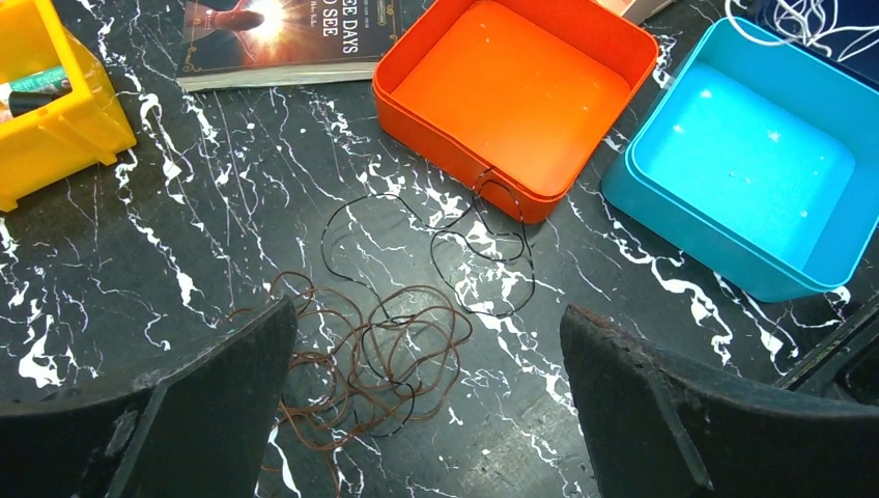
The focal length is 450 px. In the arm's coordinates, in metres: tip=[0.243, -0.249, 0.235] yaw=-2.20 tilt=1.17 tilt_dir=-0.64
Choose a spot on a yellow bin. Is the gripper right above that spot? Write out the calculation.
Yellow bin: pixel (68, 135)
Where the gripper would land: (419, 353)
Gap right in the image ≈ -0.280 m
Gap up in the image ≈ 0.162 m
Image right, in the arm's axes = (cos(yaw), sin(yaw)) = (cos(-2.20), sin(-2.20)) = (-0.589, -0.808)
Image up, in the arm's axes = (-sin(yaw), cos(yaw)) = (0.808, -0.589)
Move = gap right × image right + gap up × image up = -0.280 × (-0.589, -0.808) + 0.162 × (0.808, -0.589) = (0.296, 0.131) m
Target = tip + move = (0.243, -0.249) + (0.296, 0.131) = (0.539, -0.118) m
Distance to move = √(0.296² + 0.131²) = 0.324 m
Lined up (within 0.02 m)? 0.324 ≥ 0.02, so no
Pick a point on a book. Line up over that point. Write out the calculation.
Book: pixel (257, 42)
Where the gripper would land: (419, 353)
Gap right in the image ≈ -0.158 m
Gap up in the image ≈ 0.285 m
Image right, in the arm's axes = (cos(yaw), sin(yaw)) = (cos(-2.20), sin(-2.20)) = (-0.589, -0.808)
Image up, in the arm's axes = (-sin(yaw), cos(yaw)) = (0.808, -0.589)
Move = gap right × image right + gap up × image up = -0.158 × (-0.589, -0.808) + 0.285 × (0.808, -0.589) = (0.323, -0.040) m
Target = tip + move = (0.243, -0.249) + (0.323, -0.040) = (0.566, -0.289) m
Distance to move = √(0.323² + (-0.040)²) = 0.325 m
Lined up before moving (within 0.02 m)? 0.325 ≥ 0.02, so no
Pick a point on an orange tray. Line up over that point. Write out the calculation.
Orange tray: pixel (508, 80)
Where the gripper would land: (419, 353)
Gap right in the image ≈ 0.081 m
Gap up in the image ≈ 0.253 m
Image right, in the arm's axes = (cos(yaw), sin(yaw)) = (cos(-2.20), sin(-2.20)) = (-0.589, -0.808)
Image up, in the arm's axes = (-sin(yaw), cos(yaw)) = (0.808, -0.589)
Move = gap right × image right + gap up × image up = 0.081 × (-0.589, -0.808) + 0.253 × (0.808, -0.589) = (0.157, -0.214) m
Target = tip + move = (0.243, -0.249) + (0.157, -0.214) = (0.400, -0.463) m
Distance to move = √(0.157² + (-0.214)²) = 0.265 m
Lined up before moving (within 0.02 m)? 0.265 ≥ 0.02, so no
